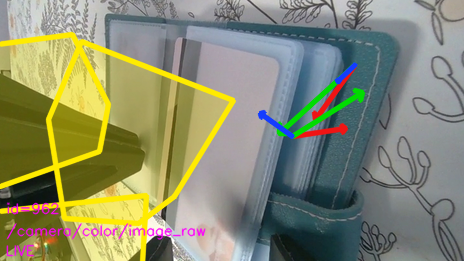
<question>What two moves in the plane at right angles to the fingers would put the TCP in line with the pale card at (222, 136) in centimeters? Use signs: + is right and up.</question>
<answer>-0.1, 3.4</answer>
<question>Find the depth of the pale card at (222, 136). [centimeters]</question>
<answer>9.8</answer>
